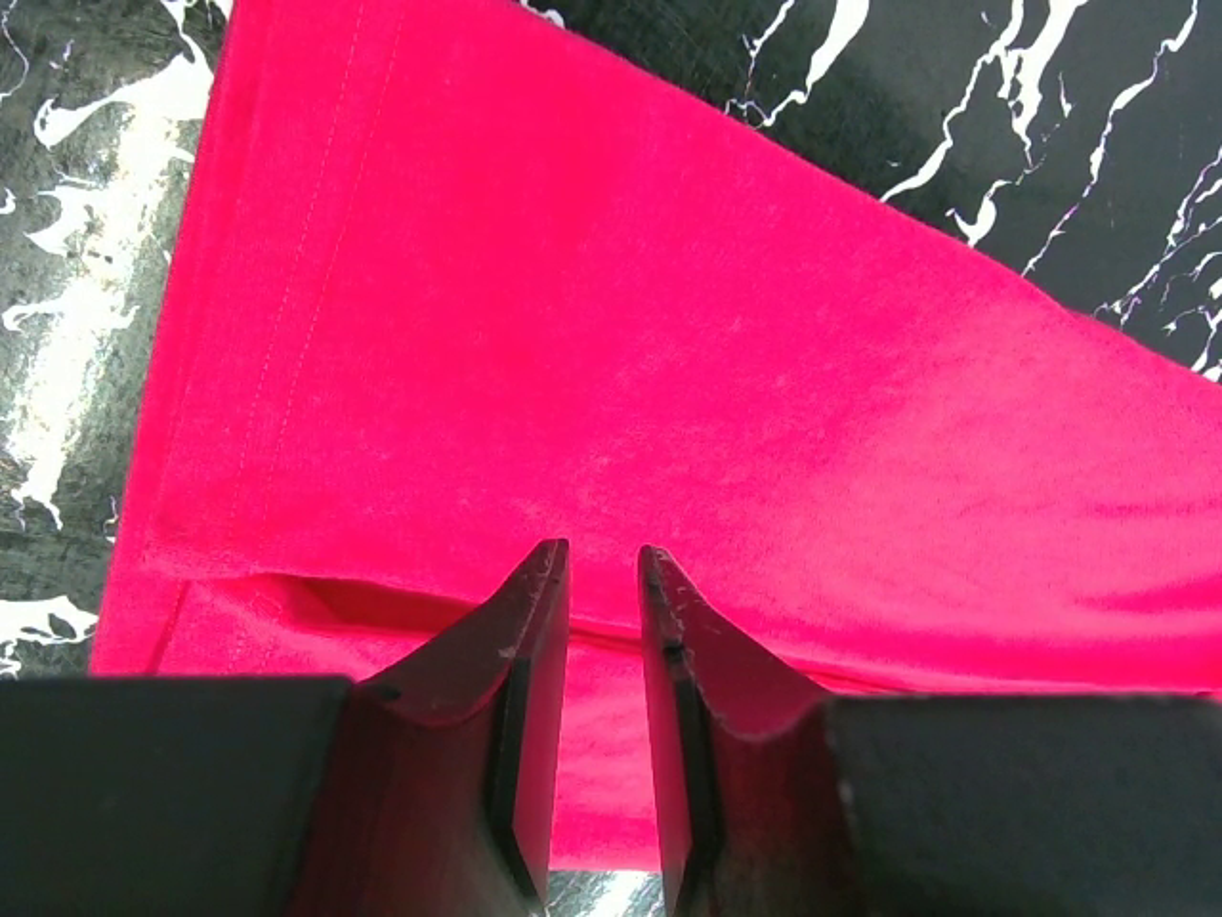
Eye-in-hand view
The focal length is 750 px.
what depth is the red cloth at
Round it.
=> 0.17 m
